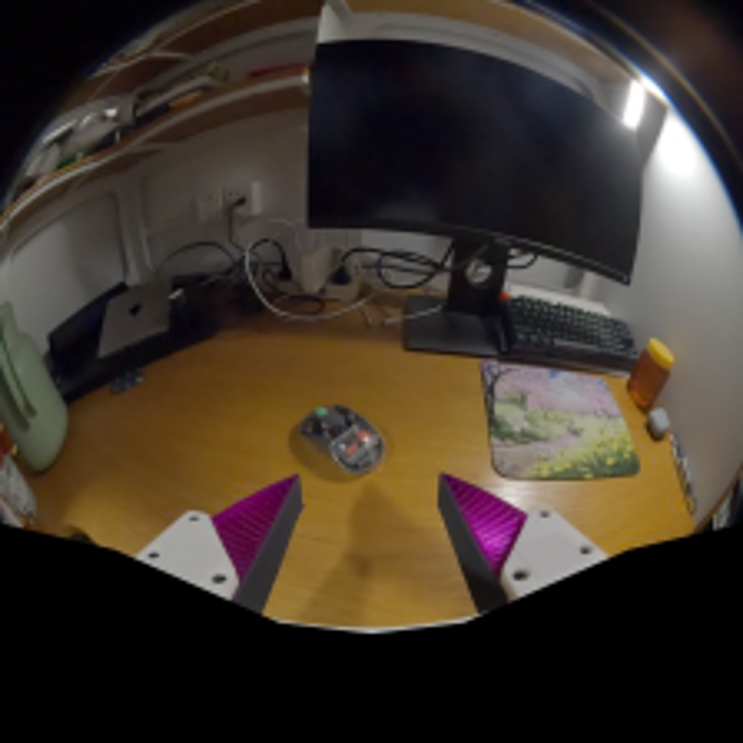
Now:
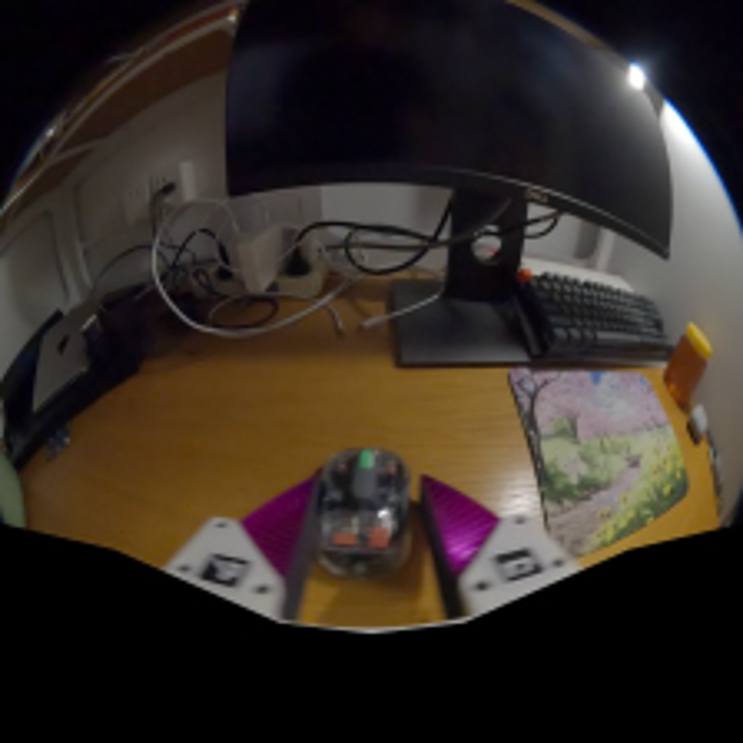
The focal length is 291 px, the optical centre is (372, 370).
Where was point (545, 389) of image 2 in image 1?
[506, 374]
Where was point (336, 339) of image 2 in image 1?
[366, 330]
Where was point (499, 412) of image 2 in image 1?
[468, 383]
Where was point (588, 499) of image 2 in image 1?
[527, 444]
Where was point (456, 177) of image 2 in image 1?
[448, 230]
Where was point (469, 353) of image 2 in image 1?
[454, 346]
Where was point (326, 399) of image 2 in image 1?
[357, 363]
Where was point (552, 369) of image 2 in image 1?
[516, 363]
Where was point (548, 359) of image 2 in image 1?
[514, 356]
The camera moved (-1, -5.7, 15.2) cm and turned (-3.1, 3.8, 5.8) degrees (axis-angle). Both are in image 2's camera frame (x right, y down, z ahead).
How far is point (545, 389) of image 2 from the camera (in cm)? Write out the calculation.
In image 1: (506, 374)
Lens distortion: too large to triangulate
Estimated depth ~ 27.4 cm
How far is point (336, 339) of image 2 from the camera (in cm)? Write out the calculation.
In image 1: (366, 330)
Lens distortion: small
Without the rotation = (366, 330) rotated by (3.1, -3.8, -5.8) degrees = (342, 315)
Parallax in y = 315 - 339 = -24 px
Pixels from centre = 315 - 370 = -55 px
Depth = (focal length * move down - pixels from centre * move ahead) / parallax = (291 * (-5.7) - (-55) * 15.2) / (-24) = (-1658.7 - (-836)) / (-24) = -822.7 / (-24) = 34.3 cm
